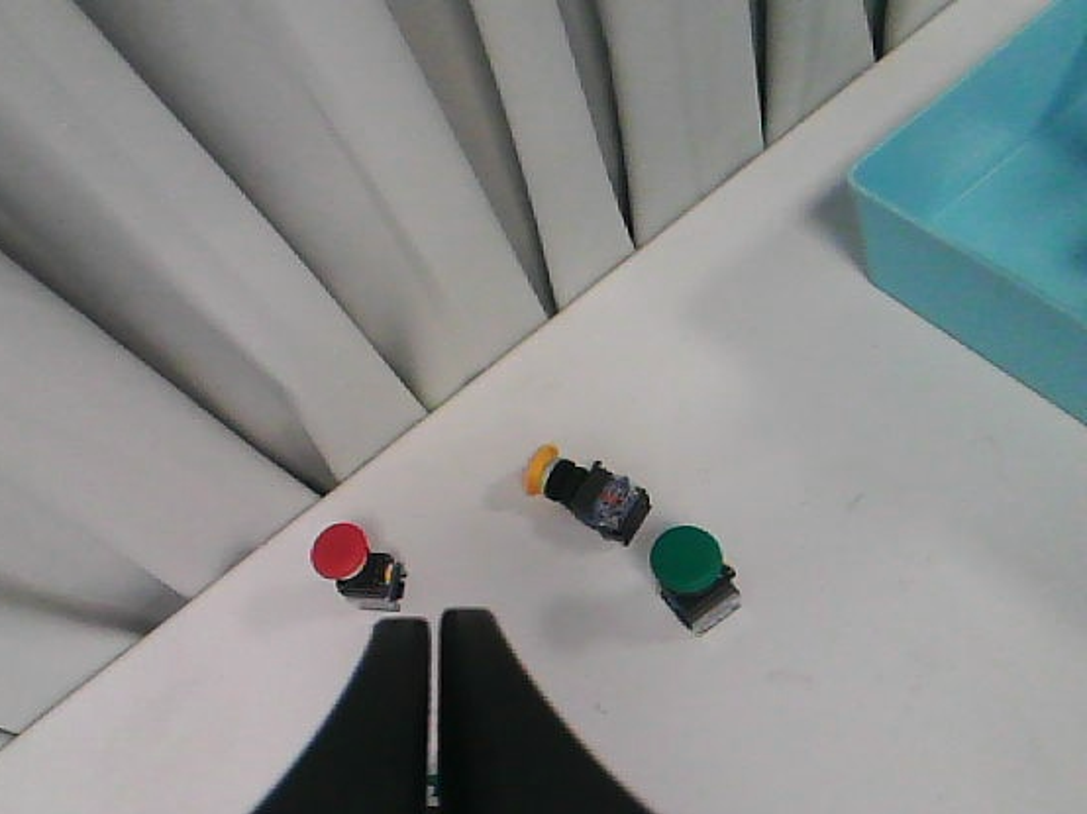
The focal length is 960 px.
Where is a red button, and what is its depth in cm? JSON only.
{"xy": [338, 554], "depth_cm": 61.7}
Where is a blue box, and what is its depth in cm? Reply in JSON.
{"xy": [972, 197], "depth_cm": 65.4}
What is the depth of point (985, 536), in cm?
55.4
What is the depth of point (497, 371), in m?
0.737
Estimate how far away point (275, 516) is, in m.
0.727
